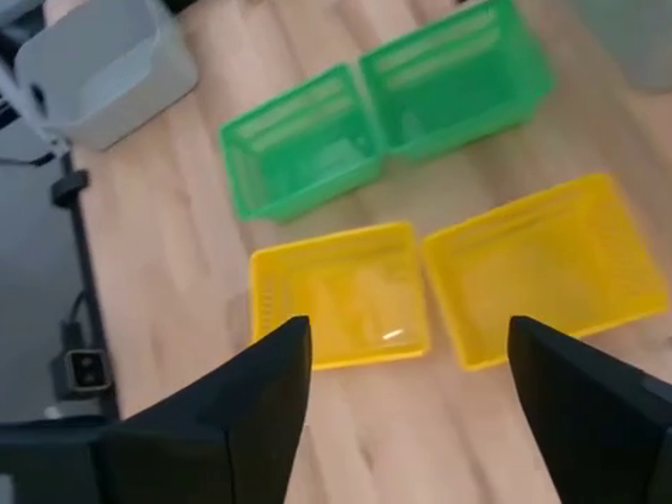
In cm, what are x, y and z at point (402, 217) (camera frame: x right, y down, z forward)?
(6.6, -3.4, 44.5)

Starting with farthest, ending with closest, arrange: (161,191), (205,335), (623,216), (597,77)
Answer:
(161,191) → (205,335) → (597,77) → (623,216)

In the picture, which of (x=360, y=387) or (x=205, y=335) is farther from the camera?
(x=205, y=335)

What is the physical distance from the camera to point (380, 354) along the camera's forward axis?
1.287 ft

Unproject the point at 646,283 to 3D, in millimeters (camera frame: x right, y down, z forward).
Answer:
(229, 23, 314)

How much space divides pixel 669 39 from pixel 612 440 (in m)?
0.244

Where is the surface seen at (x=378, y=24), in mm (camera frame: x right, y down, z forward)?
(50, -260, 516)

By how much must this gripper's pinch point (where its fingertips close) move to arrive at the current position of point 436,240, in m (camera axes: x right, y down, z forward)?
(0.065, -0.029, 0.268)

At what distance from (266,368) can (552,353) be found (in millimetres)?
52

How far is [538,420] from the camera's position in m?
0.088

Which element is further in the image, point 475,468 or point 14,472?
point 475,468

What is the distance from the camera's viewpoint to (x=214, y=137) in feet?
1.832

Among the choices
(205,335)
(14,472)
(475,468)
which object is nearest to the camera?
(14,472)

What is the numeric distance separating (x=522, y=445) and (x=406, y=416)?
9.9cm

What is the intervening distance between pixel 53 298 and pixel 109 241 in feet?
4.288

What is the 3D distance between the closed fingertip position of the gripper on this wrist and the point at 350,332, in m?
0.328

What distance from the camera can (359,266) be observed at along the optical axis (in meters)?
0.447

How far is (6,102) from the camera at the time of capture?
2.269ft

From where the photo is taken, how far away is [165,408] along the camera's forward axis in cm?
6.4

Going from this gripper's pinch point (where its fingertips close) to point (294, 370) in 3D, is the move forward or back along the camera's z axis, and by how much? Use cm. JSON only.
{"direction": "back", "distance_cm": 2.1}

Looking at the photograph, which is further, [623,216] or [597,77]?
[597,77]

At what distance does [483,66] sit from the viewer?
1.476ft

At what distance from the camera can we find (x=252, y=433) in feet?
0.221

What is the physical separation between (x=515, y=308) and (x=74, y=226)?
0.540 metres

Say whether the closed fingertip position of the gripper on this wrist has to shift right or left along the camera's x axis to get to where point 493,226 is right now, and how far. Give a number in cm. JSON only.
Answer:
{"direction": "right", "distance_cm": 11.5}

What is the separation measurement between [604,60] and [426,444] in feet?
1.288

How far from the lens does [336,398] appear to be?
423mm
